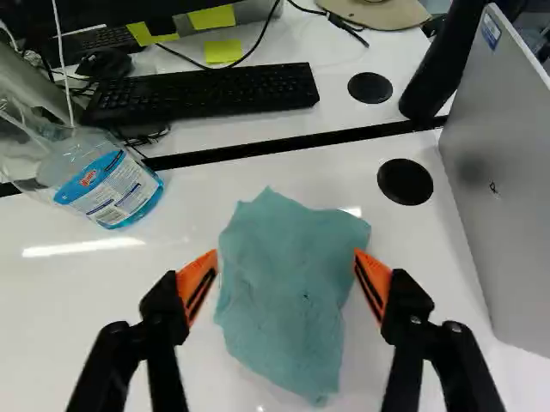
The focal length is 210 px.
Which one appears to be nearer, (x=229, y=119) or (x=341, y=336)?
(x=341, y=336)

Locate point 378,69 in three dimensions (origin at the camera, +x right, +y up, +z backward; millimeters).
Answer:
(204, 307, -433)

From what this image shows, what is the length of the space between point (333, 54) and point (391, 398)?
1.893 ft

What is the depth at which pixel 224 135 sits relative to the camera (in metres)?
0.386

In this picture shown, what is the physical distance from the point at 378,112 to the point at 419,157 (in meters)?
0.117

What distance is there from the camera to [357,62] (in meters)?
0.444

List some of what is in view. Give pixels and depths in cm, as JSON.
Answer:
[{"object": "round black disc", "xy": [406, 182], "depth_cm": 34.1}, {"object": "green cloth towel", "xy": [287, 301], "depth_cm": 23.4}, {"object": "black keyboard", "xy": [206, 94], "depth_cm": 38.7}]

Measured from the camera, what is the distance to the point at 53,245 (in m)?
0.323

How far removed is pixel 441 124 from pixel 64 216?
2.282 feet

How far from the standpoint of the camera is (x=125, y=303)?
28.8 cm

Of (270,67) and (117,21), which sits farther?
(270,67)

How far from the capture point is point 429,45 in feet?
1.491

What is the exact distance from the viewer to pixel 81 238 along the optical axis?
0.326 m

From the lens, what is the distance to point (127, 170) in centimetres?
27.3

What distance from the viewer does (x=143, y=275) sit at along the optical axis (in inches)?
11.87

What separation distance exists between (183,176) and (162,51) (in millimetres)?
354

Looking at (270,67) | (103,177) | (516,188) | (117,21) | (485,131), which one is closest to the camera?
(516,188)

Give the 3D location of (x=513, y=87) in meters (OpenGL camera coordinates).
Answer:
(0.204, 0.111, -0.172)
